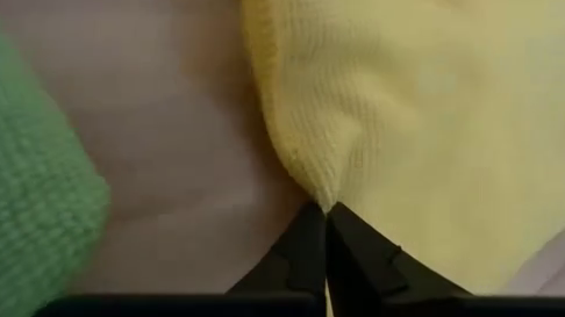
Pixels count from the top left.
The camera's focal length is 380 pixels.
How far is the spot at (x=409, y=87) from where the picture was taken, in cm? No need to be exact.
It's roughly 14 cm from the lens.
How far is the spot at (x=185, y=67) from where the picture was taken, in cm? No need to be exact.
It's roughly 9 cm from the lens.
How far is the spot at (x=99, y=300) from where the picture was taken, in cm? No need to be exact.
It's roughly 4 cm from the lens.
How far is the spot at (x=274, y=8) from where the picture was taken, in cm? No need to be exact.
It's roughly 10 cm from the lens.
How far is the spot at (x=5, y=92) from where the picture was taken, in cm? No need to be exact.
It's roughly 7 cm from the lens.
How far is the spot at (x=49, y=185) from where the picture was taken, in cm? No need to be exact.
It's roughly 7 cm from the lens.
